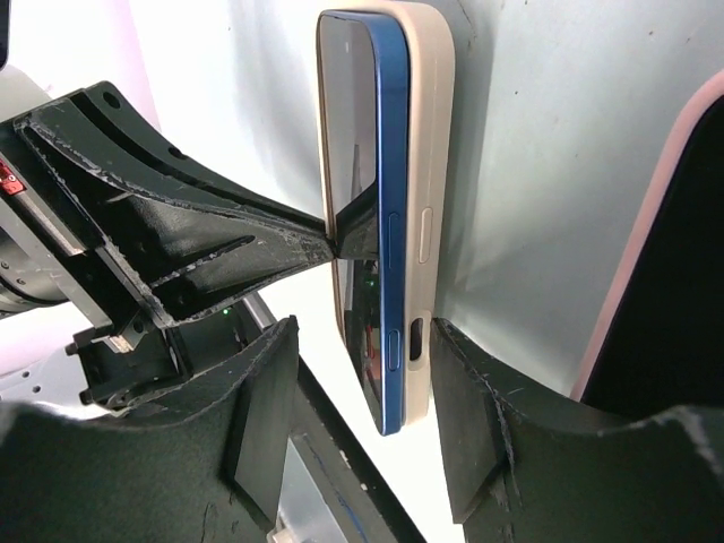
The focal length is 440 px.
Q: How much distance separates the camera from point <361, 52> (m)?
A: 0.110 m
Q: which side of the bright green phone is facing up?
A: the phone isn't green, its edge facing up is blue.
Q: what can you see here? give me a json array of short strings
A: ["blue phone", "beige phone case", "black gripper fingers", "second black gripper arm", "dark item with a pink rim", "white surface"]
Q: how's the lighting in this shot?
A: bright, with some washed-out white areas
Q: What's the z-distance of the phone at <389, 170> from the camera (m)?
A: 0.117 m
